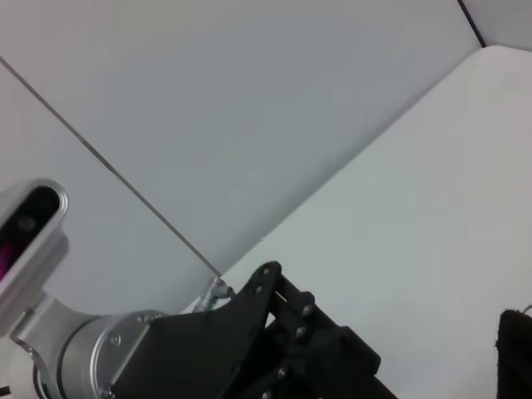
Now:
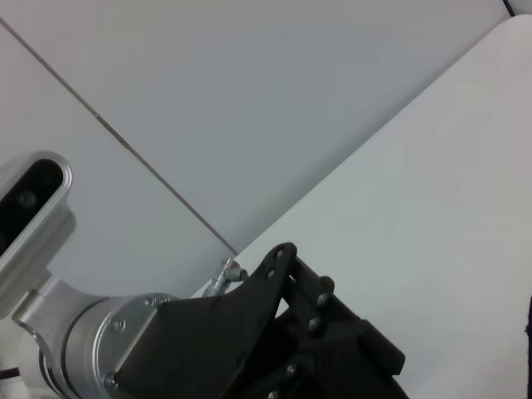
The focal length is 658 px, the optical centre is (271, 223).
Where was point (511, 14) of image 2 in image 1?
[483, 45]
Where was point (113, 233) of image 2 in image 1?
[99, 253]
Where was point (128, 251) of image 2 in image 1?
[113, 270]
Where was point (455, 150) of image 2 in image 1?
[430, 173]
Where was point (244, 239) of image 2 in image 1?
[227, 260]
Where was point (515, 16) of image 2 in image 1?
[486, 47]
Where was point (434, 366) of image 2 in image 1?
[411, 379]
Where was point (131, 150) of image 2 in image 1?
[118, 172]
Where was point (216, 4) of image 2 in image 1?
[201, 33]
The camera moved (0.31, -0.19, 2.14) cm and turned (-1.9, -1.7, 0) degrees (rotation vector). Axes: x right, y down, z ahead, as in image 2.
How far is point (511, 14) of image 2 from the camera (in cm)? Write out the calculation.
In image 1: (483, 45)
Lens distortion: small
Corrected for the turn = (483, 45) rotated by (1.9, 1.7, 0) degrees = (507, 19)
Disparity in y = 19 − 14 = 5 px, too small to triangulate
Estimated depth ≈ 73.8 cm
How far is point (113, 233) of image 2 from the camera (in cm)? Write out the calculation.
In image 1: (99, 253)
Lens distortion: small
Corrected for the turn = (99, 253) rotated by (1.9, 1.7, 0) degrees = (120, 231)
Disparity in x = 120 − 113 = 7 px, too small to triangulate
Estimated depth ≈ 70.4 cm
